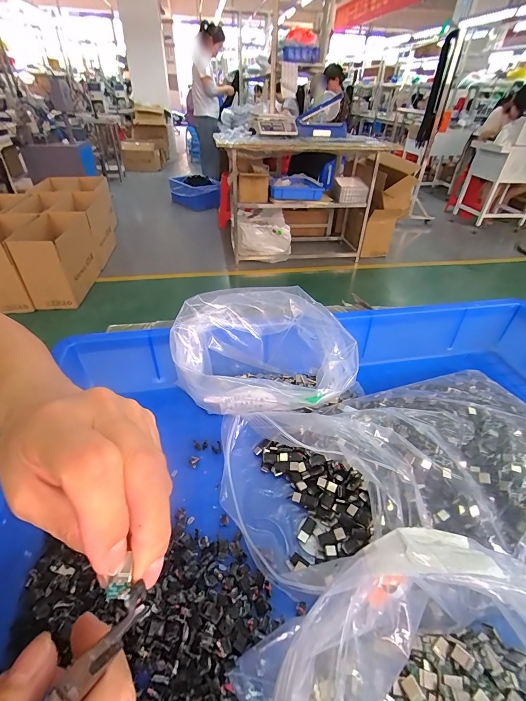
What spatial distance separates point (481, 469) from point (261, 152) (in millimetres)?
2382

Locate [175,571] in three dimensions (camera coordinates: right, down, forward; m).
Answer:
(-0.062, 0.156, 0.231)

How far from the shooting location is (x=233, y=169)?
2.42 m

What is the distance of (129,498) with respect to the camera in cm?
12.2

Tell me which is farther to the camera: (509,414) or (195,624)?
(509,414)

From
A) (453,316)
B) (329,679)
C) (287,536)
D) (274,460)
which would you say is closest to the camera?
(329,679)

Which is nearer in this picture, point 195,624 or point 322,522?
point 195,624

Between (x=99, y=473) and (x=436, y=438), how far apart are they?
265mm

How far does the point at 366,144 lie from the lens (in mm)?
2273

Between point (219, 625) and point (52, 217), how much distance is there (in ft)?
9.05

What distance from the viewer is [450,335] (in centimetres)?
42.4

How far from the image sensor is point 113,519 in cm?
11.7

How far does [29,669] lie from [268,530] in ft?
0.54

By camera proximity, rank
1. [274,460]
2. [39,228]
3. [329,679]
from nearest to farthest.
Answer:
1. [329,679]
2. [274,460]
3. [39,228]

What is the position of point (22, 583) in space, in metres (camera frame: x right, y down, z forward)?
(-0.154, 0.149, 0.210)

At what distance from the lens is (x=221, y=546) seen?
0.24 metres

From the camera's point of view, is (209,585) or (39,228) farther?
(39,228)

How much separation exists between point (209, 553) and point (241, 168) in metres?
2.61

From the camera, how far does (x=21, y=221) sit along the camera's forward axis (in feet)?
7.16

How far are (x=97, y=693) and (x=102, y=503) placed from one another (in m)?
0.07

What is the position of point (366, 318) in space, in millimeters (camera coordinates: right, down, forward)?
(121, -38, 381)

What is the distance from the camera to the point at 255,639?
0.20m

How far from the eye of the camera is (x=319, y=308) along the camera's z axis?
307 mm
